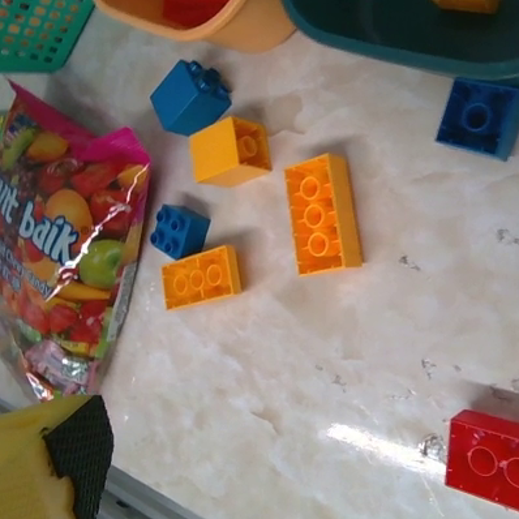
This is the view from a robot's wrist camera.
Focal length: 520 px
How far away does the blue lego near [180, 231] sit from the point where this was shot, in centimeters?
34.7
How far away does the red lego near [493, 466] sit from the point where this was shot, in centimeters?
22.6
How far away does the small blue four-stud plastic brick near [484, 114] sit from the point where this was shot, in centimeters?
23.8
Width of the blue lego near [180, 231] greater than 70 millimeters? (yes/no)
no
